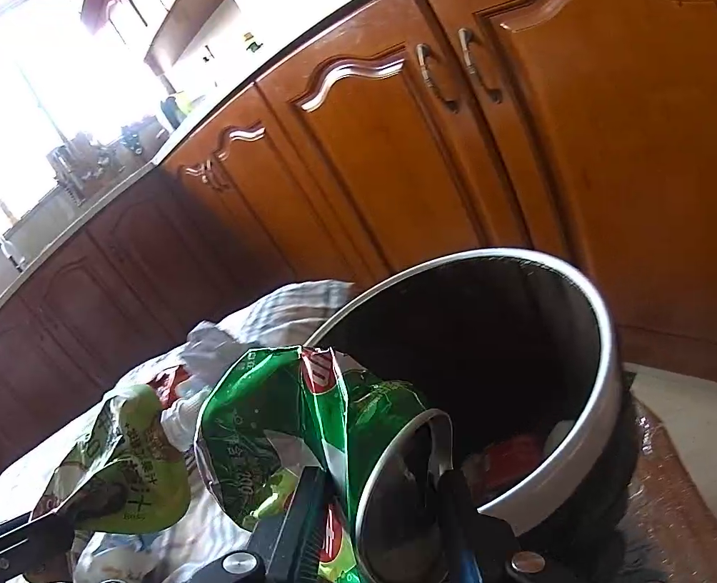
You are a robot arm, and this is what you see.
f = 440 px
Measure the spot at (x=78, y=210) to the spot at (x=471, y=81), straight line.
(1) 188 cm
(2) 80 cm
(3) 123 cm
(1) 188 cm
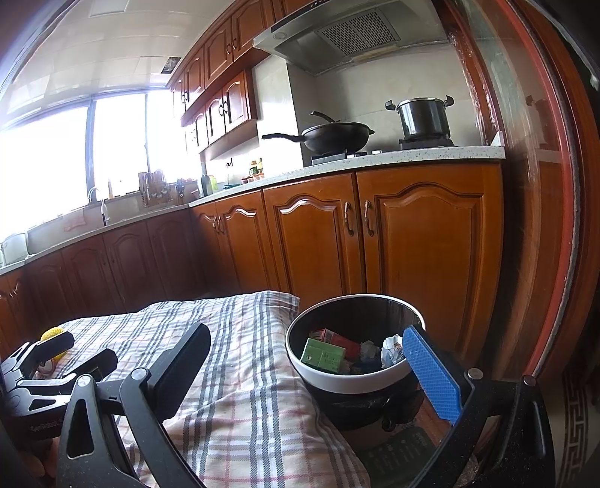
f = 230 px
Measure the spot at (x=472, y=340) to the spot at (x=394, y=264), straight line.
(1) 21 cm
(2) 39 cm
(2) 39 cm
